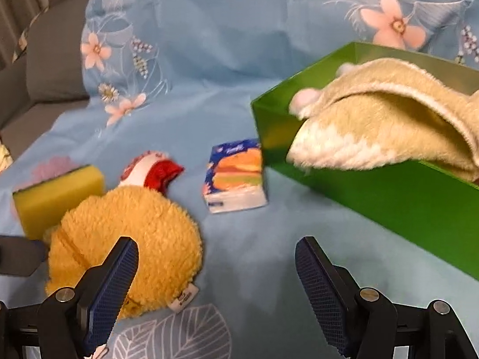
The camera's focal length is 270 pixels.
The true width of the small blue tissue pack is 4.9 cm.
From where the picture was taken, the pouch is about 19.0 cm away.
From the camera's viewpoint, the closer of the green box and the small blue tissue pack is the green box.
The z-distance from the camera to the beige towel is 11.8 cm.
